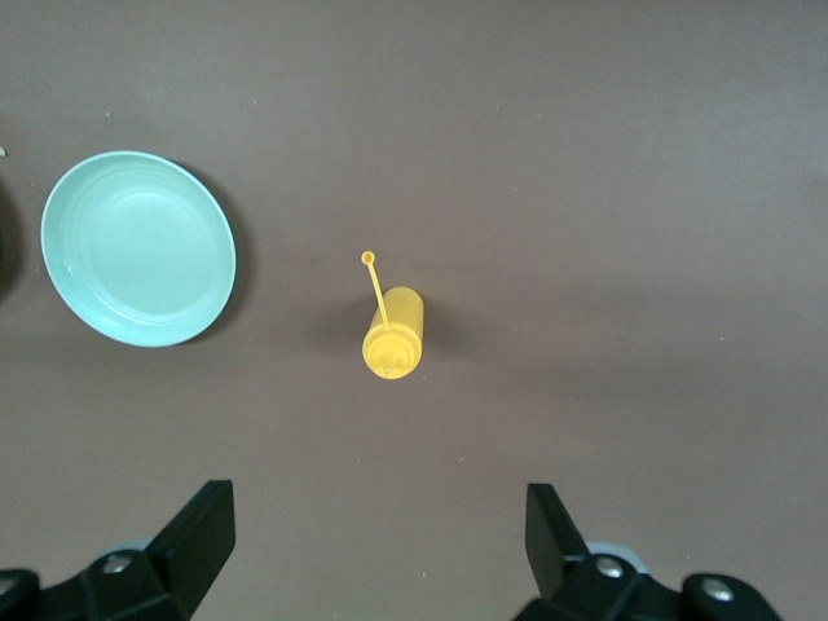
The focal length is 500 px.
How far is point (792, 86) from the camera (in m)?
0.475
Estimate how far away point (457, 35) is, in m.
0.470
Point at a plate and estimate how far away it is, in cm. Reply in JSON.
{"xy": [136, 238], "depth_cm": 52.1}
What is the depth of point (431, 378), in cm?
56.1
